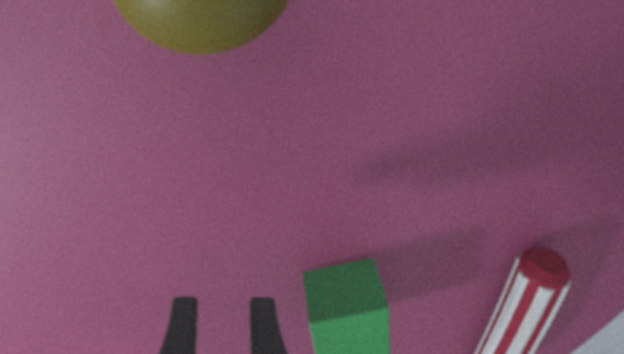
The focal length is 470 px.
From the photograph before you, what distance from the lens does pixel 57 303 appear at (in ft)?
0.544

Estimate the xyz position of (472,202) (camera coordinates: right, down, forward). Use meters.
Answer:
(0.058, 0.009, 0.163)

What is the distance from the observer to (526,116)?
0.487ft

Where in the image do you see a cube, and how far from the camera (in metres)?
(347, 313), 0.148 metres

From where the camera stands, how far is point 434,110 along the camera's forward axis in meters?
0.144

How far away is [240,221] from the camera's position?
0.510ft

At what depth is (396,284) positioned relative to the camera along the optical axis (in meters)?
0.178

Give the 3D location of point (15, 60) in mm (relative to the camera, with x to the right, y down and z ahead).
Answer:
(-87, -36, 117)

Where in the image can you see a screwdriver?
(513, 332)

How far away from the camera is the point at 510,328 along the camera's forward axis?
6.86 inches

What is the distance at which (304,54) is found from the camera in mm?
130

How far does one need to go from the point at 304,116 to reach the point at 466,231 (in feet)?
0.254

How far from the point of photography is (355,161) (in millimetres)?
149

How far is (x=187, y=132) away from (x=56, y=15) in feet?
0.174
